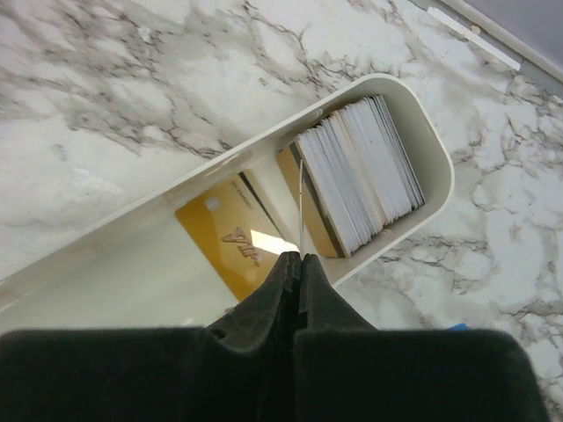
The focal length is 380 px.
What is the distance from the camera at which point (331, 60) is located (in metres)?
0.319

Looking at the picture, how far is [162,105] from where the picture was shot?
0.930 feet

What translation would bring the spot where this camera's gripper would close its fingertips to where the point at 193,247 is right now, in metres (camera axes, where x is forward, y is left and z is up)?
(0.132, 0.071, -0.007)

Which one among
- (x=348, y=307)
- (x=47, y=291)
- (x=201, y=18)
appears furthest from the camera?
(x=201, y=18)

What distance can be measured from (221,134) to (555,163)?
1.130 ft

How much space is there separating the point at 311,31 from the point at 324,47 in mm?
17

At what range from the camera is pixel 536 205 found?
1.199ft

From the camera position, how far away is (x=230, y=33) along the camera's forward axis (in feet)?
0.981

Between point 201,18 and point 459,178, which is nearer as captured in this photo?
point 201,18

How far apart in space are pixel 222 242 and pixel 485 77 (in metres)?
0.299

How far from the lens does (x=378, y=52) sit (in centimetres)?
33.1

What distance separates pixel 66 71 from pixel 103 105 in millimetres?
31

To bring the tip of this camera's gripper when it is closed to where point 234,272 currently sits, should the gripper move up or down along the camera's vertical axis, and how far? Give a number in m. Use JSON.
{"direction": "down", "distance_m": 0.026}

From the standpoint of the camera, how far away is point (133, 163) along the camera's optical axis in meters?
0.276

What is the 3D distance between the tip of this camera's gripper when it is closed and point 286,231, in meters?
0.149

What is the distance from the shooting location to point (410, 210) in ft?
0.873

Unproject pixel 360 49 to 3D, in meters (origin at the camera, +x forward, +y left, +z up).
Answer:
(0.327, -0.069, 0.140)

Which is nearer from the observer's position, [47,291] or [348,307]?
[348,307]

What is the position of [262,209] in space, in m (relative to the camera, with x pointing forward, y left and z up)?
(0.292, 0.014, 0.001)

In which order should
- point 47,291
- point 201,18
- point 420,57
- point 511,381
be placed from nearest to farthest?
1. point 511,381
2. point 47,291
3. point 201,18
4. point 420,57

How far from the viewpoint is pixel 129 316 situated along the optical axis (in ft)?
0.881

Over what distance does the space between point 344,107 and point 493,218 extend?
19.9cm

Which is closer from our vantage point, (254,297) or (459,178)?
(254,297)

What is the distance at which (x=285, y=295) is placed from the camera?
99 millimetres

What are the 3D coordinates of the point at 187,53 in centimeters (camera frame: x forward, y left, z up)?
(29.0, 6.9, 11.7)

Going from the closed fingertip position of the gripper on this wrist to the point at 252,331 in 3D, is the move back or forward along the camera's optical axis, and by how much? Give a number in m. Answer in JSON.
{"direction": "back", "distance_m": 0.073}

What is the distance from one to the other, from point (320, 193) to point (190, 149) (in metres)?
0.104
